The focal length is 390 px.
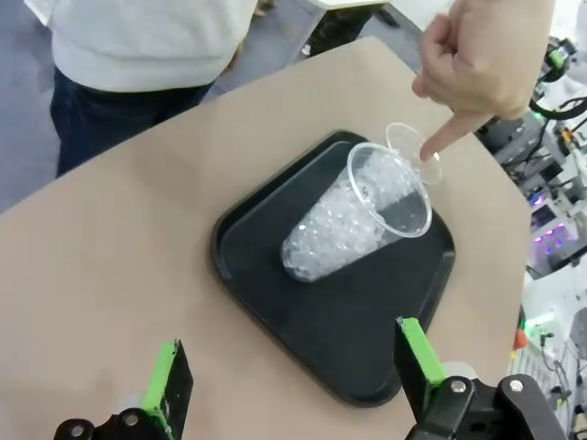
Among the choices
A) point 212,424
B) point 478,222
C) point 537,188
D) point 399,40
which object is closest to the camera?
point 212,424

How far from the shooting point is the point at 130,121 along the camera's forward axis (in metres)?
0.532

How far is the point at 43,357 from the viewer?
246 mm

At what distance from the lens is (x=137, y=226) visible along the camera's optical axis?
0.346 m

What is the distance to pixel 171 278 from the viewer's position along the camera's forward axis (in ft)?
1.107

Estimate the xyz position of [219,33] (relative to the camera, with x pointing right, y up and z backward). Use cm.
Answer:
(-9.8, 25.0, -46.9)

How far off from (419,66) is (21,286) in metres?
3.508

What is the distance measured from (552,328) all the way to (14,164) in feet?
5.758

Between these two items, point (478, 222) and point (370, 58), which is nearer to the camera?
point (478, 222)

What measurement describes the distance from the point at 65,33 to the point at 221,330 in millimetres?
404

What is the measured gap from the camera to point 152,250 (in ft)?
1.124

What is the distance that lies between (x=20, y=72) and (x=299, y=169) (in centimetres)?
158.8

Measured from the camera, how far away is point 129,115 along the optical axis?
520 millimetres

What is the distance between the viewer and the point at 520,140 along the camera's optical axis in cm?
196.2

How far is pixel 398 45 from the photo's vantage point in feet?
10.406

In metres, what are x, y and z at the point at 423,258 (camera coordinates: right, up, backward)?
(0.186, -0.056, -0.528)

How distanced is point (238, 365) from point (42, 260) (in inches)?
7.78

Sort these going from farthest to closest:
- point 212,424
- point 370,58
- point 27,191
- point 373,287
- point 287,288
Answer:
point 27,191 > point 370,58 > point 373,287 > point 287,288 > point 212,424

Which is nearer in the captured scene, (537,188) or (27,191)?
(27,191)

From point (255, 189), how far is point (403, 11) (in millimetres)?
3806

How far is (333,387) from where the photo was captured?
34.8cm

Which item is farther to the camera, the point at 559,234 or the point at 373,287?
the point at 559,234

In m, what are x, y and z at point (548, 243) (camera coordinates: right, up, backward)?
(1.842, -0.179, -2.366)
